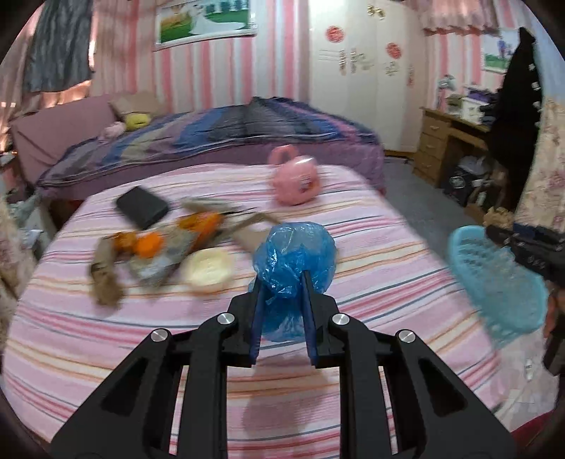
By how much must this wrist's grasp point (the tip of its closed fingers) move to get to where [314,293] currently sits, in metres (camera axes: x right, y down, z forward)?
(0.014, -0.004, -0.037)

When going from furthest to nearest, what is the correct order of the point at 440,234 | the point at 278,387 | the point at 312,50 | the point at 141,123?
1. the point at 312,50
2. the point at 141,123
3. the point at 440,234
4. the point at 278,387

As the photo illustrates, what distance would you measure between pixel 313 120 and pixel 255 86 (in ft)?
6.143

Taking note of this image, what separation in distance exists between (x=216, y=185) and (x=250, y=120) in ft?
2.577

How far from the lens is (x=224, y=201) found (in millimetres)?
320

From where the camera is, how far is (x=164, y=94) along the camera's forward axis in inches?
85.22

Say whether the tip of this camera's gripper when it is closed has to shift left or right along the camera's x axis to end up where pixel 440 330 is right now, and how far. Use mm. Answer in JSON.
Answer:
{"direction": "right", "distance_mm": 169}

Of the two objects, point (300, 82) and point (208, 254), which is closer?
point (208, 254)

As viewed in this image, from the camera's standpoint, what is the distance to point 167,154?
822 millimetres

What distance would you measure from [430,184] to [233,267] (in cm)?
218.3

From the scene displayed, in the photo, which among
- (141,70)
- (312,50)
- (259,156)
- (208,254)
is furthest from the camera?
(141,70)

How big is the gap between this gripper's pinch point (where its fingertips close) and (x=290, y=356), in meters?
0.090

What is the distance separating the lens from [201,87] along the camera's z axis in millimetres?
2231

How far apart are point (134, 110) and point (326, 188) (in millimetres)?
2498

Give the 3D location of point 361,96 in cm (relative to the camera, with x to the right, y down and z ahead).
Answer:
(87.3, -141.9, 200.6)

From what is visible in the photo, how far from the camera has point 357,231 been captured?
0.307 metres

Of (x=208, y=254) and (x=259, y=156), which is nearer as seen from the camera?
(x=208, y=254)

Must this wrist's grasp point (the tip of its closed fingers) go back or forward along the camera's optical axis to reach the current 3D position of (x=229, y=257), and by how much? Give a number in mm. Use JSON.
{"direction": "forward", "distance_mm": 122}

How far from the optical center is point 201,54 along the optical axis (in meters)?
1.966

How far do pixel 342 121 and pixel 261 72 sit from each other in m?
1.865

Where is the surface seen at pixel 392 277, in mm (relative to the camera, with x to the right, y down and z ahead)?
(134, 64, 236)

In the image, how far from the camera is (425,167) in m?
1.799

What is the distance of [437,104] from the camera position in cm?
173.9

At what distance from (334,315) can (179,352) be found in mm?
60

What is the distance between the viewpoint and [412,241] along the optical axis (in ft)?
0.946

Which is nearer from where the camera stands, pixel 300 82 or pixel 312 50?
pixel 312 50

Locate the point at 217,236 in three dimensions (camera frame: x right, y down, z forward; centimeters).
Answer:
(-9.2, 1.7, 30.2)
